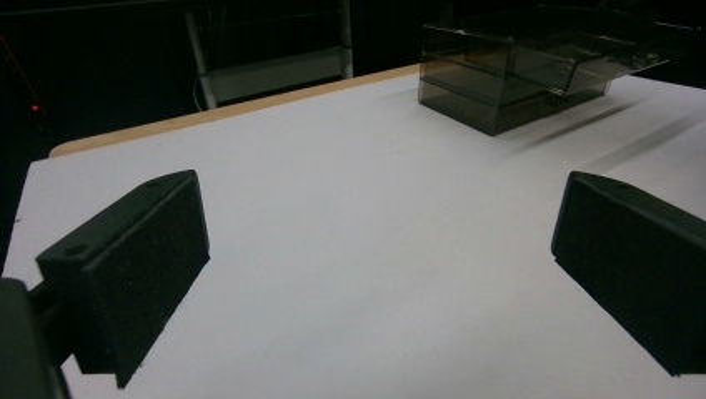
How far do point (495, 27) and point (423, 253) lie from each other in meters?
0.382

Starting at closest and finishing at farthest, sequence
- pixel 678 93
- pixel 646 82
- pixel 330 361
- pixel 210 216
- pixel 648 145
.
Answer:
pixel 330 361, pixel 210 216, pixel 648 145, pixel 678 93, pixel 646 82

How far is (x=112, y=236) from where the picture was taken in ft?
0.198

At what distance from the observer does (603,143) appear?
1.303ft

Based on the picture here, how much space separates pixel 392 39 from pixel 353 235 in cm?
203.9

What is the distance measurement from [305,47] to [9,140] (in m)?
1.316

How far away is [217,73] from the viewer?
5.414ft

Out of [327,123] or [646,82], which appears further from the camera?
[646,82]

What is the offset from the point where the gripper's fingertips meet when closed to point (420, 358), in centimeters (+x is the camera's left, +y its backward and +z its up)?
(-3.2, -9.1, -9.2)

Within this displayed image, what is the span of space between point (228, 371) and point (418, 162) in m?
0.264

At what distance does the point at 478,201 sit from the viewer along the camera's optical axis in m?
0.318

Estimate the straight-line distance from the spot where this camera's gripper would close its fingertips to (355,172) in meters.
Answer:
0.261

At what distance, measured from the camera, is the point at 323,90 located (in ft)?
2.053

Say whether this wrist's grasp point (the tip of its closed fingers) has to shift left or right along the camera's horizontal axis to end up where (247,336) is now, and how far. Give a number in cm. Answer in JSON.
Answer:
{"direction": "left", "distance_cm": 6.8}

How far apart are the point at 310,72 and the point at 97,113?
103.6cm

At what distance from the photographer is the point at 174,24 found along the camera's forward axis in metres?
1.629

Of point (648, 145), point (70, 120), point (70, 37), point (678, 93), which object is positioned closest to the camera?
point (648, 145)

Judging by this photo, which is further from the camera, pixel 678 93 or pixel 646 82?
pixel 646 82

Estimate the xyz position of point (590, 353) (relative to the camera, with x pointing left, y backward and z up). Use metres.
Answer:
(-0.130, -0.196, -0.084)

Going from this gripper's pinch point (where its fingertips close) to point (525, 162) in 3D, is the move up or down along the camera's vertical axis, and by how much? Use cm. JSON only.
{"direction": "up", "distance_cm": 3.4}

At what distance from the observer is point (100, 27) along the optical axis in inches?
61.09

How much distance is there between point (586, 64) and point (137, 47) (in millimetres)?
1858

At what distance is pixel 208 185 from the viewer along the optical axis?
1.177ft

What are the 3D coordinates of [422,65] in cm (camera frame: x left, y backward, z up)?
(-9.1, -47.7, 17.8)

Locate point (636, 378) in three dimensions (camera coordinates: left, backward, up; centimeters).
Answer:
(-14.6, -18.4, -9.2)

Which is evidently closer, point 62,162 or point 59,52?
point 62,162

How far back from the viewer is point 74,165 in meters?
0.402
